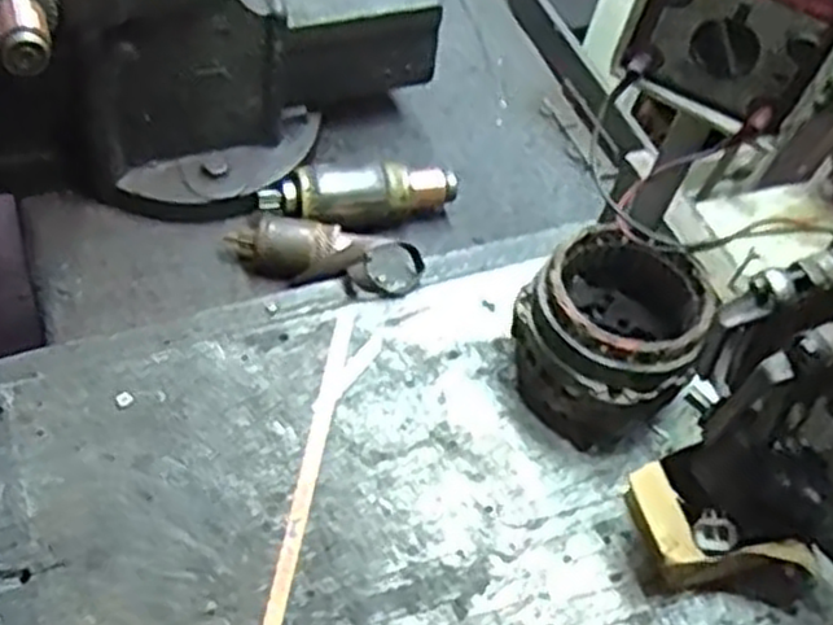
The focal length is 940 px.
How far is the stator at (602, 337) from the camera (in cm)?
72.0
